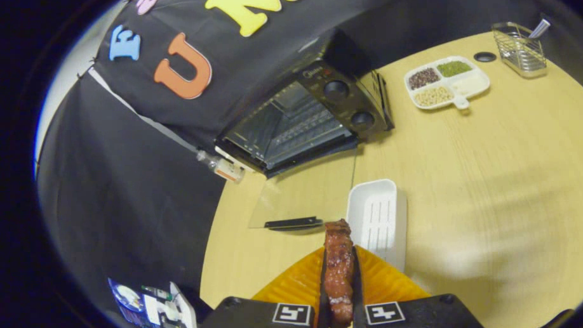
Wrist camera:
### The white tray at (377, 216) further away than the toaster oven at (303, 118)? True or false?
False

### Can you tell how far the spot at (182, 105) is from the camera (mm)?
819 millimetres

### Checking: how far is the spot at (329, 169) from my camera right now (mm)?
408 millimetres

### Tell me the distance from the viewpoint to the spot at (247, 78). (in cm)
68.8 centimetres

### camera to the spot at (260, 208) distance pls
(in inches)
20.6 inches

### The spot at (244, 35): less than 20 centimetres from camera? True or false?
False

